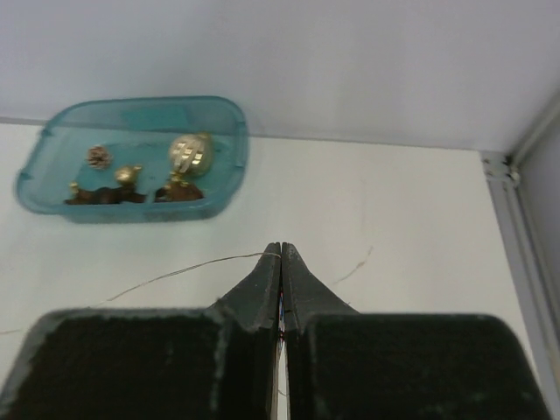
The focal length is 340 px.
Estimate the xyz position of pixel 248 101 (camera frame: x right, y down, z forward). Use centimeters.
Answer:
(-6.7, -20.8, 63.8)

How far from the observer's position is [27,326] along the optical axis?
497 millimetres

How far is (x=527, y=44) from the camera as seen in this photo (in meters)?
0.491

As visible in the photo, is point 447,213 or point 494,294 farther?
point 447,213

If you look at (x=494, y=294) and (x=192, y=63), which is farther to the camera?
(x=192, y=63)

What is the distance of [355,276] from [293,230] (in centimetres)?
12.5

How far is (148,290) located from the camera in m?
0.521

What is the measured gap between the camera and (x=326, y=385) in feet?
0.104

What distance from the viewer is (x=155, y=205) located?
504 mm

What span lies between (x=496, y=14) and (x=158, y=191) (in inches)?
22.54

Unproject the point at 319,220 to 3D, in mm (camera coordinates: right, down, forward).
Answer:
(60, 15, 579)

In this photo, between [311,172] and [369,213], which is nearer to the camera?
[369,213]

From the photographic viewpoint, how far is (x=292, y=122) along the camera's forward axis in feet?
2.191

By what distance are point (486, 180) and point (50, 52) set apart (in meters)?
0.813

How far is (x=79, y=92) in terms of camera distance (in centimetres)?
67.0

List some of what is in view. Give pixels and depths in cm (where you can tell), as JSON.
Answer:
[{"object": "gold ball", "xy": [191, 153], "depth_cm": 58.6}, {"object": "thin wire", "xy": [175, 273]}]

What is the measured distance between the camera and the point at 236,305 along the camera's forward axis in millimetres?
82

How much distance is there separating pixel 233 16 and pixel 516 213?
57.6 centimetres
